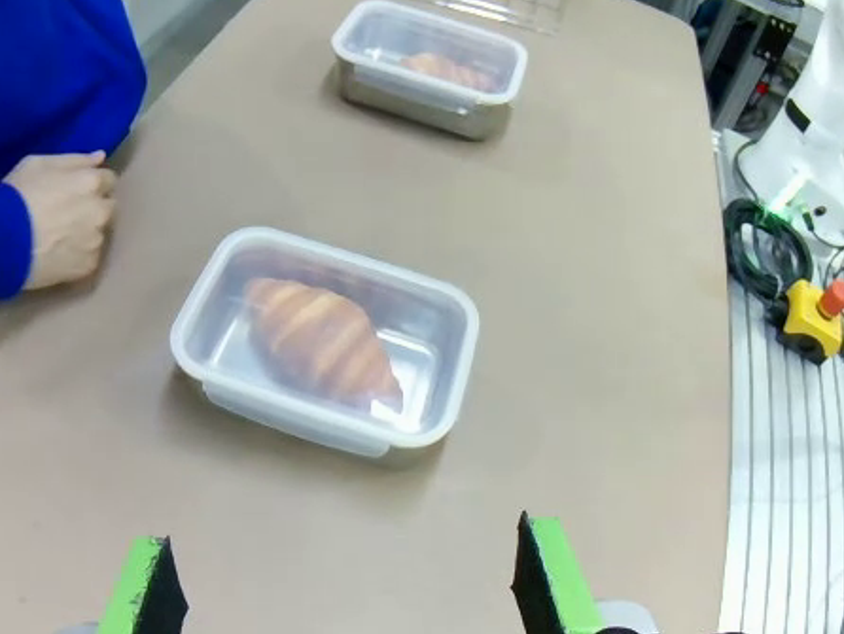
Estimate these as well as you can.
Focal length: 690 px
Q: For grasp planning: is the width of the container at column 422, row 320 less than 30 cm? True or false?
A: true
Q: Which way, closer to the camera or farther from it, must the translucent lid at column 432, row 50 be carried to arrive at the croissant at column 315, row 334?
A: closer
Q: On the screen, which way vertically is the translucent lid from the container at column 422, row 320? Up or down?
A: up
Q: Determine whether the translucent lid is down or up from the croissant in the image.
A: up
